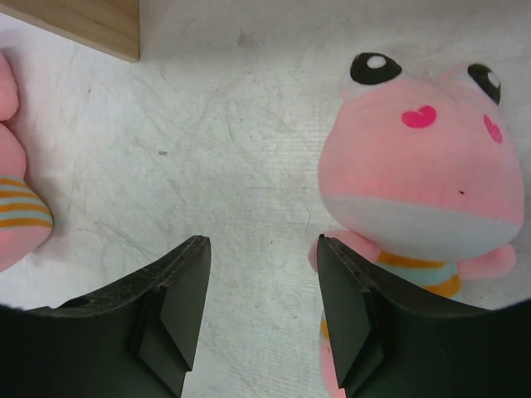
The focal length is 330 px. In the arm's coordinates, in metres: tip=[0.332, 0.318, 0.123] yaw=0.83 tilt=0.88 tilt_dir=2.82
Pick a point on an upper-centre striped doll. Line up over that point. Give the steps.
Upper-centre striped doll: pixel (421, 182)
Where the gripper would land: (326, 210)
Error right in the picture ≈ 0.066 m
Error up in the picture ≈ 0.025 m
Picture right, in the arm's axes = (cos(yaw), sin(yaw)) = (cos(0.83), sin(0.83)) = (0.675, 0.738)
Picture up, in the arm's axes = (-sin(yaw), cos(yaw)) = (-0.738, 0.675)
Move = error right × picture right + error up × picture up = 0.066 × (0.675, 0.738) + 0.025 × (-0.738, 0.675) = (0.026, 0.066) m
Target = tip + move = (0.332, 0.318) + (0.026, 0.066) = (0.358, 0.384) m
Distance to move = √(0.026² + 0.066²) = 0.071 m
Lined up before moving (within 0.02 m)? 0.071 ≥ 0.02, so no
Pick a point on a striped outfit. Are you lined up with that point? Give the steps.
Striped outfit: pixel (22, 209)
Where the gripper would land: (326, 210)
Error right in the picture ≈ -0.326 m
Error up in the picture ≈ -0.015 m
Picture right, in the arm's axes = (cos(yaw), sin(yaw)) = (cos(0.83), sin(0.83)) = (0.675, 0.738)
Picture up, in the arm's axes = (-sin(yaw), cos(yaw)) = (-0.738, 0.675)
Move = error right × picture right + error up × picture up = -0.326 × (0.675, 0.738) + (-0.015) × (-0.738, 0.675) = (-0.209, -0.251) m
Target = tip + move = (0.332, 0.318) + (-0.209, -0.251) = (0.123, 0.067) m
Distance to move = √((-0.209)² + (-0.251)²) = 0.327 m
Lined up (within 0.02 m)? 0.327 ≥ 0.02, so no
